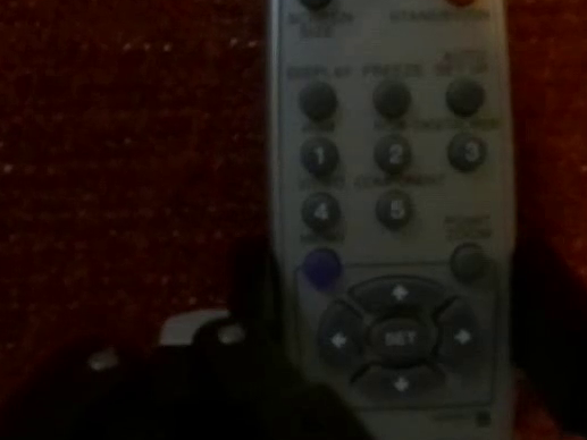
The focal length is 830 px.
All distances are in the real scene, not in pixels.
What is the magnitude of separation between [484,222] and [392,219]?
18 millimetres

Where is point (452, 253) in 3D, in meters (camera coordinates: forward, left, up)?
(0.164, -0.031, -0.006)

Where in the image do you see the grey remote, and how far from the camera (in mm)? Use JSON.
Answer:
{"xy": [390, 124], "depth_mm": 162}

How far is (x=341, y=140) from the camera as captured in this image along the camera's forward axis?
16.2cm

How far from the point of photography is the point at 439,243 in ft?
0.54

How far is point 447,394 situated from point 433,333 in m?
0.01

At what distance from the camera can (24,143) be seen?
0.564 ft

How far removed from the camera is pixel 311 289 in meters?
0.16

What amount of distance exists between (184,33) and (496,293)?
0.268 ft

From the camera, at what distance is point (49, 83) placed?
0.563 ft

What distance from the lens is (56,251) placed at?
17.4cm

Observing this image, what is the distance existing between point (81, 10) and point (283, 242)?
0.07 m

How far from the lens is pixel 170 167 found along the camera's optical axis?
172mm

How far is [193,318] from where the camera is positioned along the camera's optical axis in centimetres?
15.1

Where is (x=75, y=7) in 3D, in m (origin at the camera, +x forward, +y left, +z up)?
(0.173, 0.046, 0.045)
